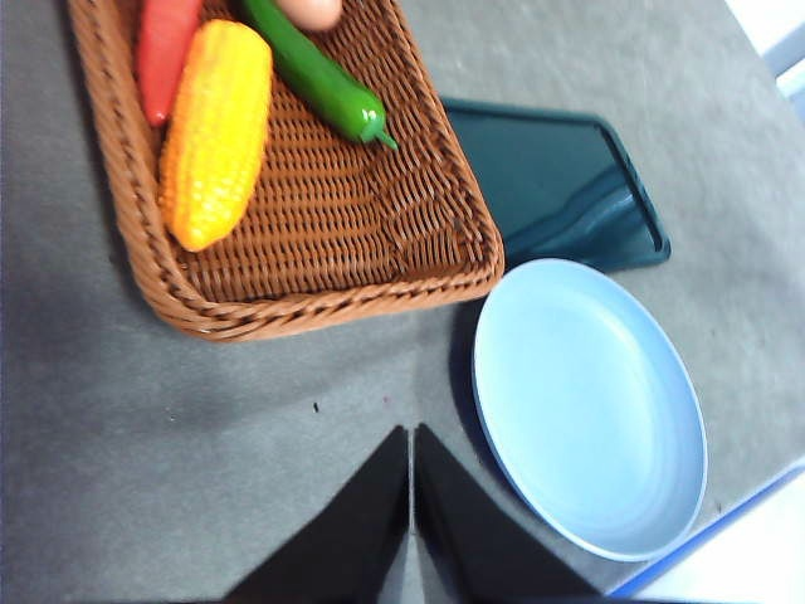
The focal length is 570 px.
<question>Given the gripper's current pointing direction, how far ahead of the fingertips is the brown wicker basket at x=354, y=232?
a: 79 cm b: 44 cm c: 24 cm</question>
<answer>c</answer>
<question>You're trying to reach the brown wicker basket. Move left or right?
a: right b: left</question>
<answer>b</answer>
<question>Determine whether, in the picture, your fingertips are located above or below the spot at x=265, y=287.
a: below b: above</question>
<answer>a</answer>
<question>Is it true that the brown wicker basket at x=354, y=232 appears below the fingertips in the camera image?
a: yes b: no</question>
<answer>b</answer>
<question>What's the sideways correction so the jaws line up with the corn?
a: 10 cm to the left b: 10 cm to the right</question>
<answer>a</answer>
